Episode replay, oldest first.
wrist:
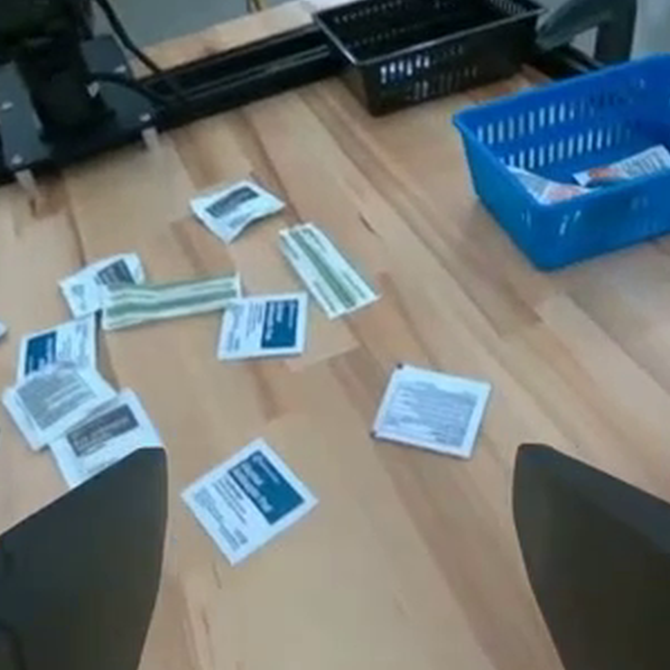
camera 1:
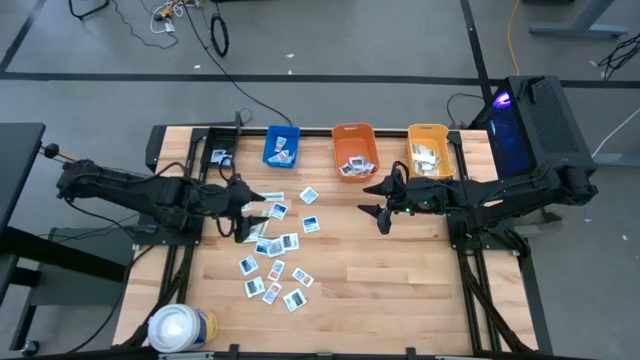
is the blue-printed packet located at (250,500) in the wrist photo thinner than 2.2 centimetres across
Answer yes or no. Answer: no
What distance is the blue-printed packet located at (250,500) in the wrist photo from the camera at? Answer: about 35 centimetres
